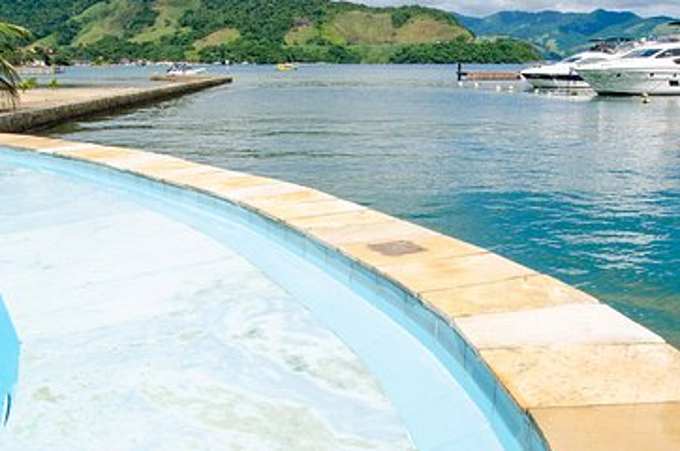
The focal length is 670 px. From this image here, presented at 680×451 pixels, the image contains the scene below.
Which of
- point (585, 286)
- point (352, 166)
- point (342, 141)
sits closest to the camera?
point (585, 286)

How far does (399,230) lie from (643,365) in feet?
8.13

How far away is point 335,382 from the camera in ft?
10.2

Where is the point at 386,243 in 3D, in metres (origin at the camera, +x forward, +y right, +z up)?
(4.71, 0.33, -0.13)

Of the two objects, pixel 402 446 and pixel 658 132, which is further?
pixel 658 132

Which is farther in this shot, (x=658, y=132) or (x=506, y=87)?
(x=506, y=87)

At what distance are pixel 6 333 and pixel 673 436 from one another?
3.36 metres

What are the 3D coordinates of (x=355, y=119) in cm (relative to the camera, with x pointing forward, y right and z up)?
(2934, 73, 457)

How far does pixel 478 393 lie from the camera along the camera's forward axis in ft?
9.62

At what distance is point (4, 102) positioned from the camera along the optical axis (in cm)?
2356

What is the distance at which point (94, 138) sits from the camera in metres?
19.7

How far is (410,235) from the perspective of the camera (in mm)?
4926

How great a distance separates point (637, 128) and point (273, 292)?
22933 mm

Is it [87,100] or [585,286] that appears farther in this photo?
[87,100]

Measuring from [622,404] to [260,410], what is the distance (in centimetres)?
145

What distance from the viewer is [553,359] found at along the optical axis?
9.39 feet

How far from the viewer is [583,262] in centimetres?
748

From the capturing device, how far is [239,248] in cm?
528

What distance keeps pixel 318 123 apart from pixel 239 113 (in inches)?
203

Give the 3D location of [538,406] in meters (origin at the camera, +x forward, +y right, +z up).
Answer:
(2.44, 0.73, -0.67)

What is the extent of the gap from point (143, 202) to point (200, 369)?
4.24m

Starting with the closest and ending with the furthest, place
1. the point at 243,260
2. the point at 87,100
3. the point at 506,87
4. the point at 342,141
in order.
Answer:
the point at 243,260, the point at 342,141, the point at 87,100, the point at 506,87

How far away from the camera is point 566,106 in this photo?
118 ft
